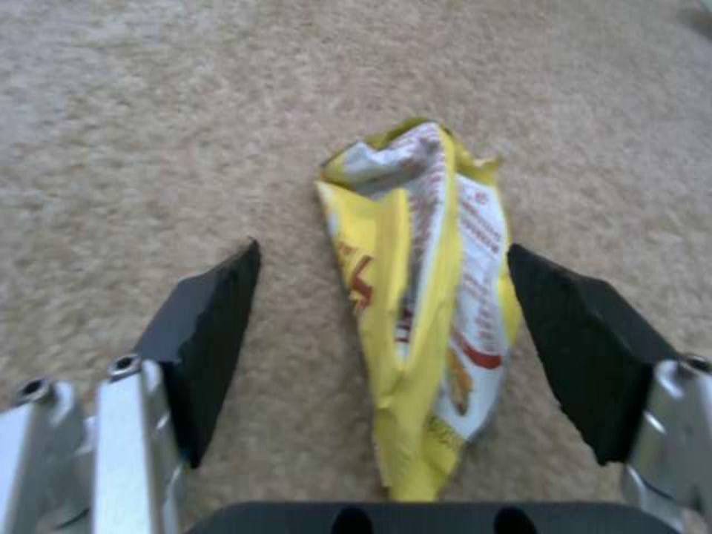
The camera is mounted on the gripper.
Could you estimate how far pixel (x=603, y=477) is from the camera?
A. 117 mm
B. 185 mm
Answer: A
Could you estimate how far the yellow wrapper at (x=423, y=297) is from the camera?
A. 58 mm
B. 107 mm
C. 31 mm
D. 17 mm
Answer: B
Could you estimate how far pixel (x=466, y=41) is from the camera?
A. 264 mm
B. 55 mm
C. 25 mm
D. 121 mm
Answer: A
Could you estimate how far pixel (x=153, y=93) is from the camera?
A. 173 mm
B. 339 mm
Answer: A
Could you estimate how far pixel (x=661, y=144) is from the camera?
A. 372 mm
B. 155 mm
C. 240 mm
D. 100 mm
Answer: C
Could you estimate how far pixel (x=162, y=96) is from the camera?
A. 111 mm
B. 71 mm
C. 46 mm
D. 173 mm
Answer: D
